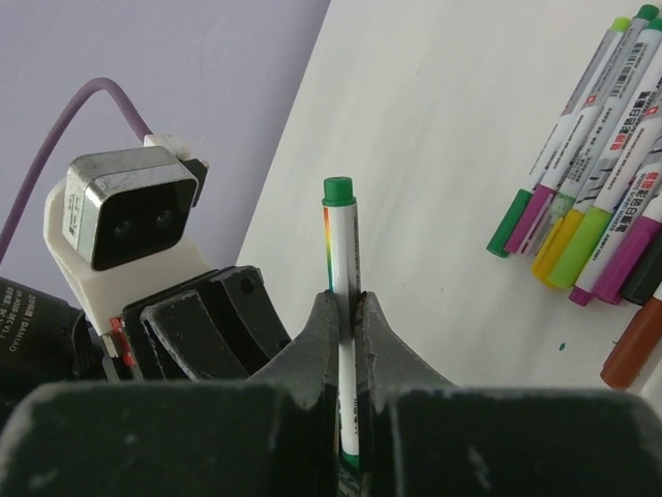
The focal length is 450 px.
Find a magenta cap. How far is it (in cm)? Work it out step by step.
Position in the image: (648, 227)
Endpoints: (603, 301), (649, 219)
Apparent span = √((649 - 603)² + (301 - 219)²) = 94 px
Real span ≈ 4.1 cm
Depth = focal length · real span / apparent span = 450 · 4.1 / 94 = 19.6 cm
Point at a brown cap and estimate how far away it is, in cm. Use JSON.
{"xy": [654, 318], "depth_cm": 18.2}
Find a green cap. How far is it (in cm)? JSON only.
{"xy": [336, 185], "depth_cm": 13.9}
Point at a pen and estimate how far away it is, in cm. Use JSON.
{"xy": [599, 62], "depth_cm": 23.7}
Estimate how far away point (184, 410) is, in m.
0.03
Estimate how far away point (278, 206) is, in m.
0.64
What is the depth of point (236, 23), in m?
0.66
